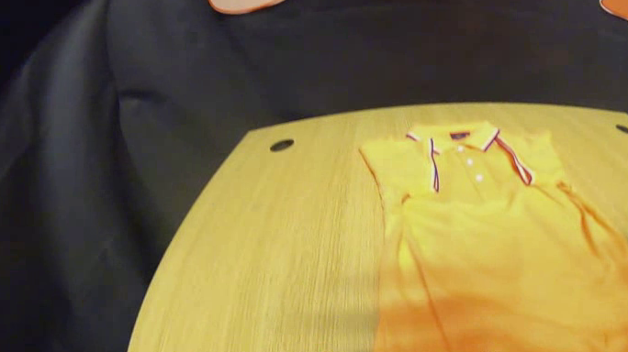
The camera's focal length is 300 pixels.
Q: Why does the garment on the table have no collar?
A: It actually does have a collar.
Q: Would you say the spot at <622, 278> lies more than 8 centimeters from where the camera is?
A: Yes.
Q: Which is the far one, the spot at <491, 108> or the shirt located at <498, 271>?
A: The spot at <491, 108>.
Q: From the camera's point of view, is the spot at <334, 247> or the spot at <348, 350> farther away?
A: The spot at <334, 247>.
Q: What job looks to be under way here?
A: A shirt is laid out on a table, seemingly to be folded.
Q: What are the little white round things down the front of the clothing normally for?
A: Fastening the shirt closed
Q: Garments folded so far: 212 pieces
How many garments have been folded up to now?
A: 212 pieces
